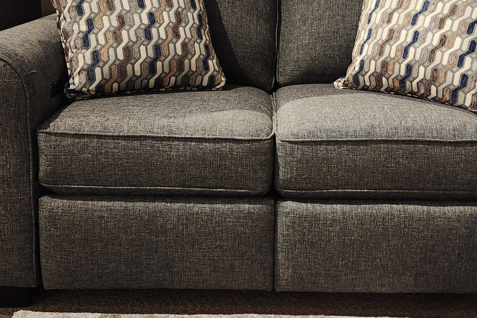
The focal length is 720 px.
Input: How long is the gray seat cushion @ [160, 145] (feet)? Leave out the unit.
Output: 1.8
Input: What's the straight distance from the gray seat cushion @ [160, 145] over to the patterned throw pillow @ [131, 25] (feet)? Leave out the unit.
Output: 1.3
